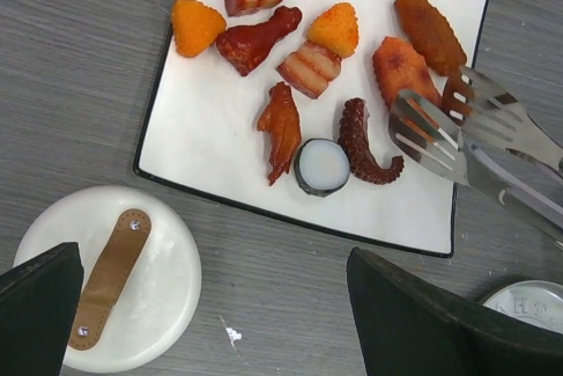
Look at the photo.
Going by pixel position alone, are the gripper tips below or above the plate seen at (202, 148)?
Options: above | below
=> below
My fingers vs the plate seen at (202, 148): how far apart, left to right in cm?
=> 0.9 centimetres to the left.
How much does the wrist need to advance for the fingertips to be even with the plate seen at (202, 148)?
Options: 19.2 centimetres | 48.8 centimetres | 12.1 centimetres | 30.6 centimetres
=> 12.1 centimetres
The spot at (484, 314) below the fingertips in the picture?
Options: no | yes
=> yes
